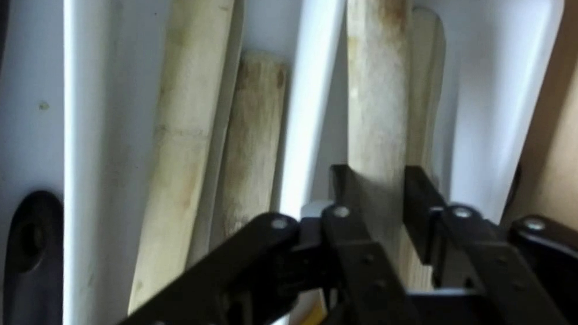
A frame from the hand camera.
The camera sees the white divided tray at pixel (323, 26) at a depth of 17.1 cm.
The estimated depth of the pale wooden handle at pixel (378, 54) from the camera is 15.2 cm.
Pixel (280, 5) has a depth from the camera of 19.1 cm.
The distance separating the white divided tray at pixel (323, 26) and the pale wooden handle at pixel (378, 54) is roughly 3.1 cm.
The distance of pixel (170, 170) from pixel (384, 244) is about 9.3 cm.
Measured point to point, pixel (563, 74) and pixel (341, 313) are 17.6 cm apart.
